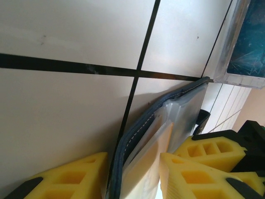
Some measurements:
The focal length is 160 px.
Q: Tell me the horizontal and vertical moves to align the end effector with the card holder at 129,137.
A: 3 mm to the left; 16 mm up
